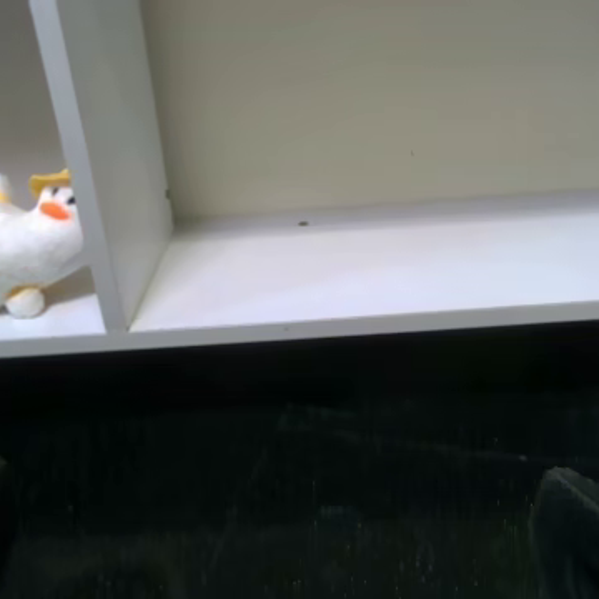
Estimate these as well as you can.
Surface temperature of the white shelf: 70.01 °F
For alignment with the point seen at [105, 167], would you move the gripper left or right?
Left.
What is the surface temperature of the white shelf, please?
70.01 °F
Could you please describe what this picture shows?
The picture shows a white shelf unit with a mostly empty compartment, a white plush toy with an orange beak in the compartment on the left, and a dark area below.
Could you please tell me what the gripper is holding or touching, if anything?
The gripper does not appear to be holding or touching anything.
how far ahead along the gripper direction is the point seen at [105, 167]
Roughly 22.2 cm.
